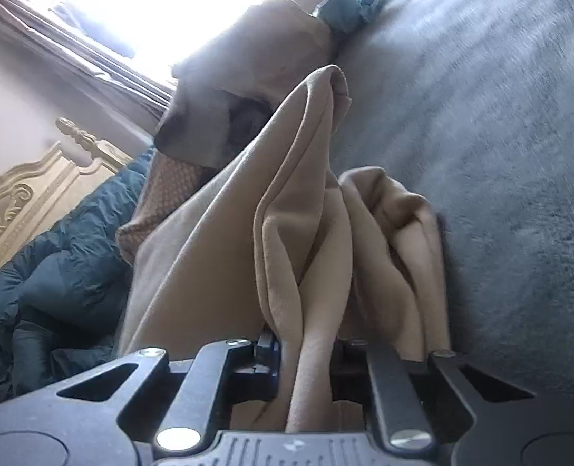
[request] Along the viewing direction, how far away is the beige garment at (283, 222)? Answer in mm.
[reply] Roughly 122 mm
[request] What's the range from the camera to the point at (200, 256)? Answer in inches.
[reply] Roughly 5.5 in
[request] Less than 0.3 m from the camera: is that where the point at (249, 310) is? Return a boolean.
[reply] True
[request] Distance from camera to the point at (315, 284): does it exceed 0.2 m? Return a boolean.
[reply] False
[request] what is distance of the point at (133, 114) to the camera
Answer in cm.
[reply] Roughly 226.4 cm
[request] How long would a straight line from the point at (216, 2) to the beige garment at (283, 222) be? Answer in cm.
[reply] Roughly 275.5 cm
